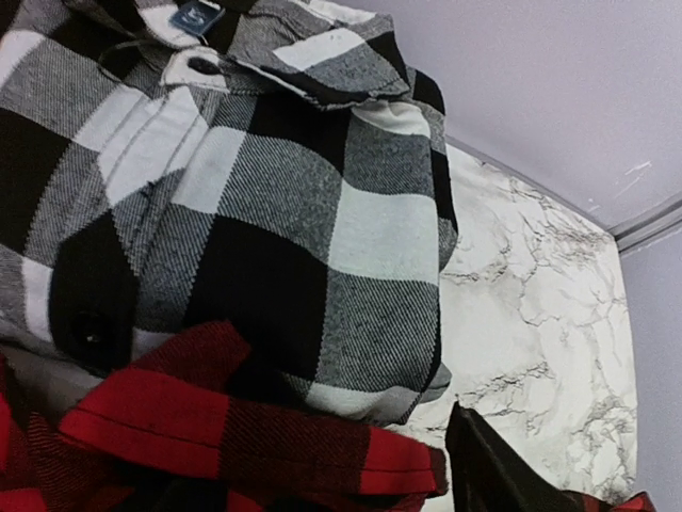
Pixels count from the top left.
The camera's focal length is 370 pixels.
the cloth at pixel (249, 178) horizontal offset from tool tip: left by 2.5 cm
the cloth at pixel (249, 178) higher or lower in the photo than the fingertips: higher
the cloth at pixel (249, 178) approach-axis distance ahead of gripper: 4.1 cm
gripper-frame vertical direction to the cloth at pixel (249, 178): up
